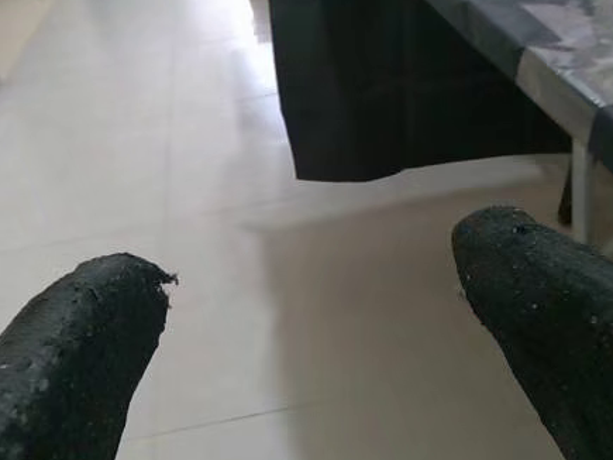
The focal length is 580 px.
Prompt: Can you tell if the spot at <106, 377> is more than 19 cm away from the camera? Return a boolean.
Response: False

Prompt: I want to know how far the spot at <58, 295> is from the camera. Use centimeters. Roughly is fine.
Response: 8 cm

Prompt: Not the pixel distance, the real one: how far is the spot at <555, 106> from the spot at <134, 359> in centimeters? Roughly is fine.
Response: 22 cm

